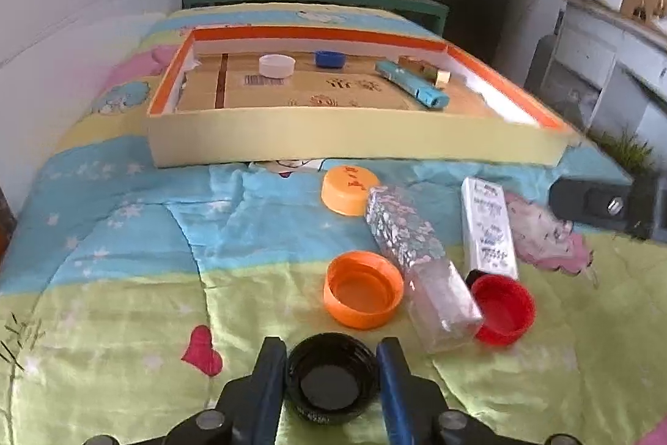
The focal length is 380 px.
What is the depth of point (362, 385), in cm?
11.9
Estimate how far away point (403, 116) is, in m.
0.206
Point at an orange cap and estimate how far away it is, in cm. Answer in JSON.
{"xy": [345, 186], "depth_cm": 18.3}
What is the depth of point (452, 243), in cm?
18.0
